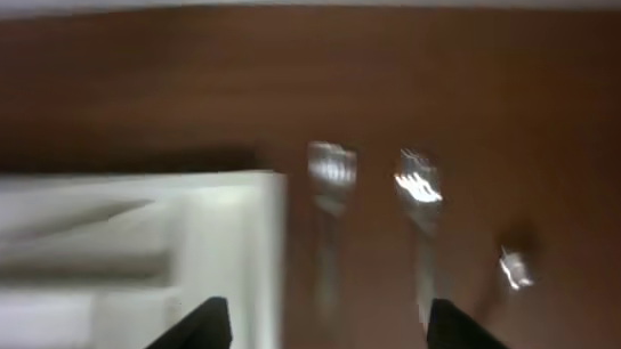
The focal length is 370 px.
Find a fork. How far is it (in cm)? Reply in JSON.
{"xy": [331, 159], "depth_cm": 41.0}
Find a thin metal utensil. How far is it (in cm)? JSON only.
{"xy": [417, 175], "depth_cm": 40.1}
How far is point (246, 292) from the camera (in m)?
0.39
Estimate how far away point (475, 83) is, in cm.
41.2
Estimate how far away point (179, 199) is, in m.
0.38
